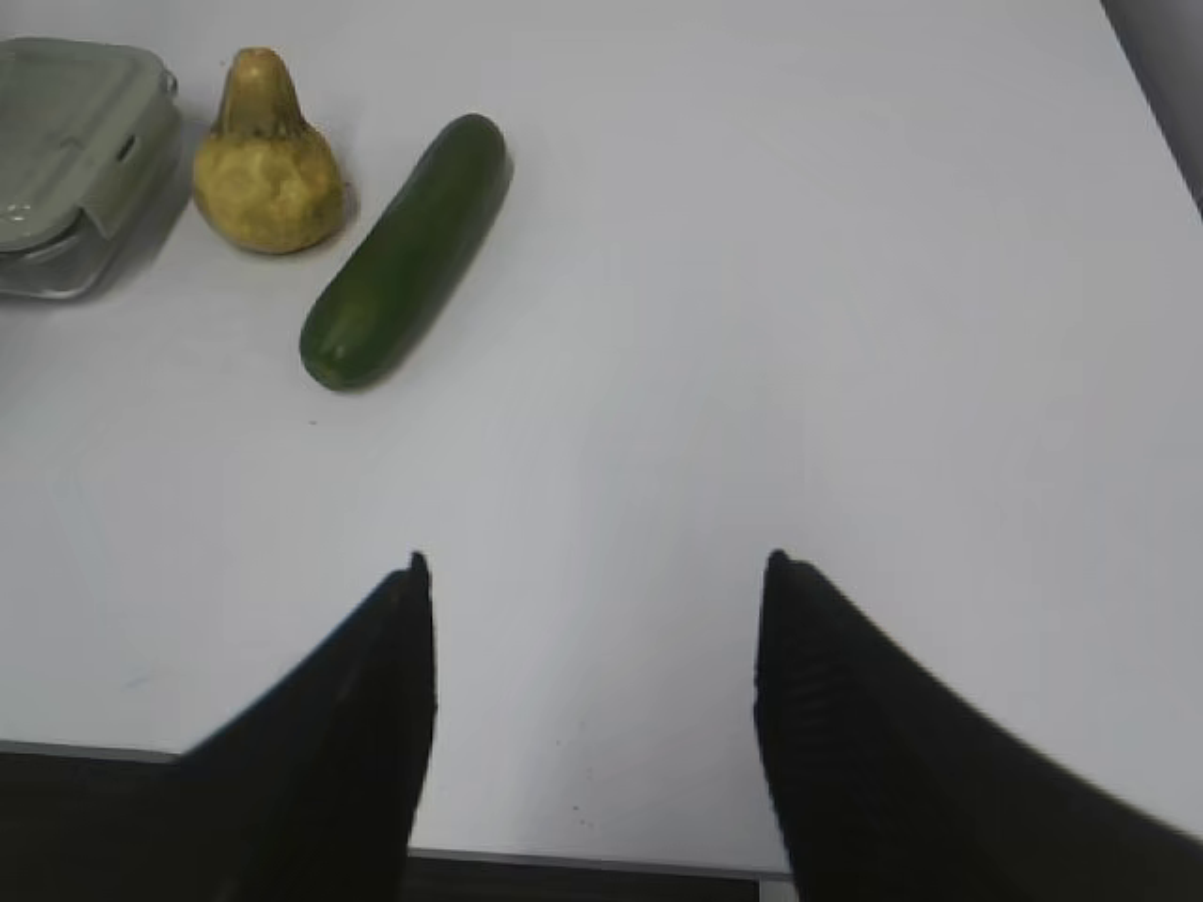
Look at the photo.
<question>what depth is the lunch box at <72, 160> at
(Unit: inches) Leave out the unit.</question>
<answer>16.1</answer>
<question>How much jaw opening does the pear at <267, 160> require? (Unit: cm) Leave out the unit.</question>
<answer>6.2</answer>
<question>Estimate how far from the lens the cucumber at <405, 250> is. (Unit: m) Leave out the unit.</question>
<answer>0.410</answer>
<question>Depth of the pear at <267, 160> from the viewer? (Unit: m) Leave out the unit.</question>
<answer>0.415</answer>
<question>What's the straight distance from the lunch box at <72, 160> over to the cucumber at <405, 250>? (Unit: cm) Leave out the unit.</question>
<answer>15.1</answer>
